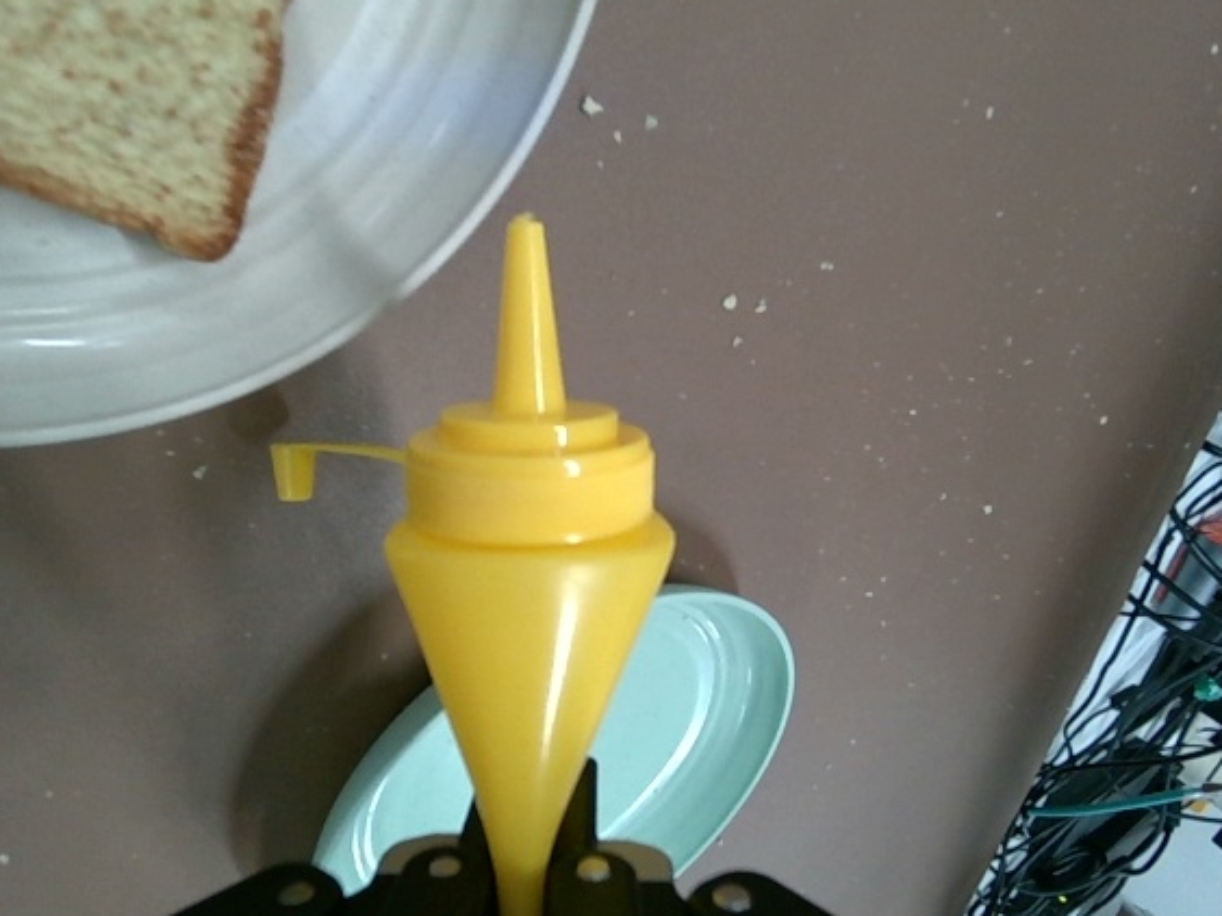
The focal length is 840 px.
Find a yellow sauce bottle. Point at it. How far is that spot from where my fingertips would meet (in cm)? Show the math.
Where the fingertips would meet: at (544, 806), depth ≈ 16.4 cm
Yellow sauce bottle: at (530, 552), depth ≈ 11.3 cm
Forward = object depth - fingertip depth = 11.3 - 16.4 = -5.1 cm
Right of the fingertips ≈ 0.1 cm
Down from the fingertips ≈ -5.3 cm
Total distance = √(forward² + right² + down²) = √((-5.1)² + 0.1² + (-5.3)²) = 7.4 cm
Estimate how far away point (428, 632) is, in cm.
12.0
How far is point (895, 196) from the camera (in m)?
0.270
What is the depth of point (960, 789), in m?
0.651
